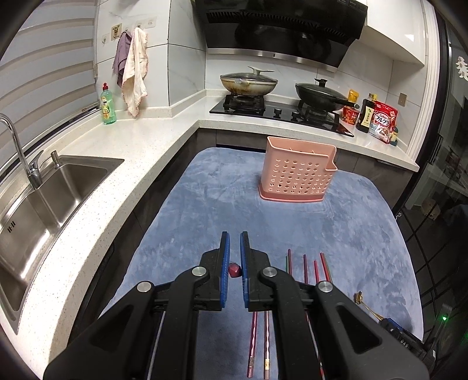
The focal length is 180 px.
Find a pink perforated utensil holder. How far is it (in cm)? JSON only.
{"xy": [298, 172], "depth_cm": 39.6}
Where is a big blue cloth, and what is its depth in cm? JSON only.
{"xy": [353, 226], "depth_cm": 39.5}
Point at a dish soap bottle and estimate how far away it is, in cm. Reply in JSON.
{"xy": [109, 117], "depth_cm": 71.5}
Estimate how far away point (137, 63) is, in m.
0.555
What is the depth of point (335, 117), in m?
0.863
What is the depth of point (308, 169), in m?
0.391
